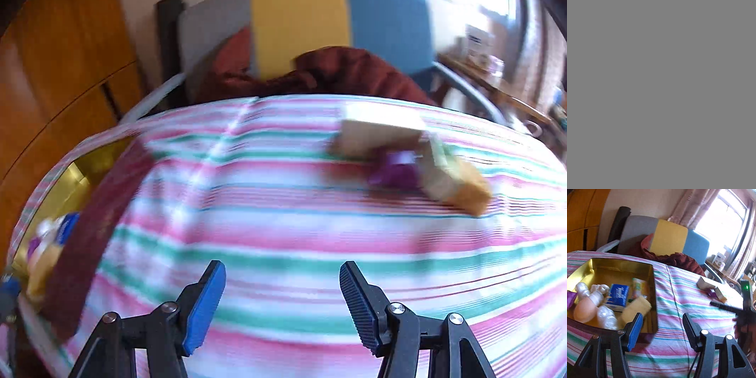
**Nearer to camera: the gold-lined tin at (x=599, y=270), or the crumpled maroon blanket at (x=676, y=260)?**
gold-lined tin

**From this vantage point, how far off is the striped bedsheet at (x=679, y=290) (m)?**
0.349

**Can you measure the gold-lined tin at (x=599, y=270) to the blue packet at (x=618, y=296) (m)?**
0.211

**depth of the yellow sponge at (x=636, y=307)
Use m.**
0.152

